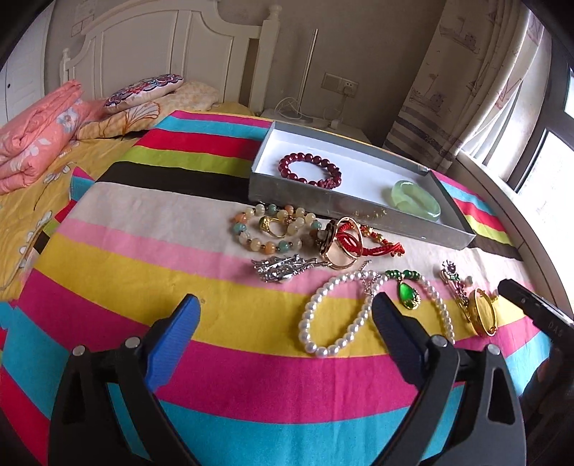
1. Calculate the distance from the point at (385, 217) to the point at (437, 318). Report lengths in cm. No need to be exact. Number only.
11
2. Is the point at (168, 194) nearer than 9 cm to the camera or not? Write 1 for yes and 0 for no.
0
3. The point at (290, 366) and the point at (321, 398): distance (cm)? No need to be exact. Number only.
3
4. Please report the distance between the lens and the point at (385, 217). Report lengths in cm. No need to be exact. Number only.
20
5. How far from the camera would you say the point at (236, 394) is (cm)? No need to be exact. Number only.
10
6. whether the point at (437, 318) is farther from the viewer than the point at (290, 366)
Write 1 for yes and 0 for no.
1
